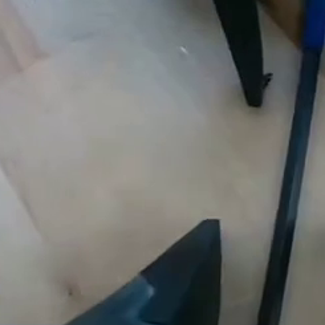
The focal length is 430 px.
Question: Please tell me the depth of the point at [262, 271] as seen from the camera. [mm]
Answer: 107 millimeters

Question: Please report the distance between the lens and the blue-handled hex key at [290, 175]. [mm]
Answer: 113 millimeters

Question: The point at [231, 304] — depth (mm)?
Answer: 105 millimeters

